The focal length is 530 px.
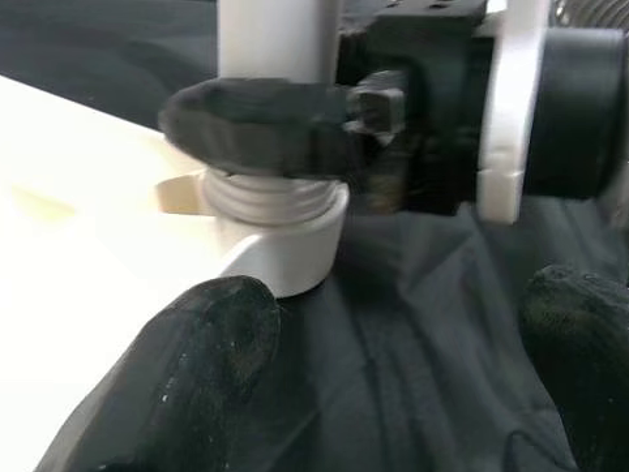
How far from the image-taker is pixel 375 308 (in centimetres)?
21.0

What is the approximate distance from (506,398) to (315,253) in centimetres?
8.9

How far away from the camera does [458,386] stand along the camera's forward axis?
0.186 meters

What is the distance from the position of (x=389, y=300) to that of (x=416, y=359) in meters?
0.030

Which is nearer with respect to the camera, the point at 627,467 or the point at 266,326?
the point at 627,467

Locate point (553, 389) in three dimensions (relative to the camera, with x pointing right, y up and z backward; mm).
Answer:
(40, -26, -85)

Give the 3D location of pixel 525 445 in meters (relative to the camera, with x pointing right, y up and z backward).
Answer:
(0.072, -0.072, -0.173)

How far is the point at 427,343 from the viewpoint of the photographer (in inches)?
7.87

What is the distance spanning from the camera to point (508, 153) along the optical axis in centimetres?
12.4

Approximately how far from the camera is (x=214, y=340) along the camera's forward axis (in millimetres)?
75

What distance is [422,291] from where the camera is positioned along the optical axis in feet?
0.730

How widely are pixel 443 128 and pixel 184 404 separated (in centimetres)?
9.9

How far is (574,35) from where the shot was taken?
0.133 metres

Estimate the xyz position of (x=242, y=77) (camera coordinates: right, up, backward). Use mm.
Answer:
(-21, 46, -157)

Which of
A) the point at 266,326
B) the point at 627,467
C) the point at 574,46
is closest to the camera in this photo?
the point at 627,467

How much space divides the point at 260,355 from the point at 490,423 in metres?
0.115

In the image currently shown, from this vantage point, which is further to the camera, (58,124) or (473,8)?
(58,124)

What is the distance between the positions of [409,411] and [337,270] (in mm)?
70

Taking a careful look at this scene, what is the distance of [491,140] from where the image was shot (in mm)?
124

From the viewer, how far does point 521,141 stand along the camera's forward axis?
0.123 metres

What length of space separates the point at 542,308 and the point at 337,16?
10.4cm

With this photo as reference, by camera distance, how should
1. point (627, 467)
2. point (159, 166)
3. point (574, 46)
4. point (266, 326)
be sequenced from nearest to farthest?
point (627, 467), point (266, 326), point (574, 46), point (159, 166)

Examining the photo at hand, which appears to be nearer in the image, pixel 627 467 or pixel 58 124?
pixel 627 467
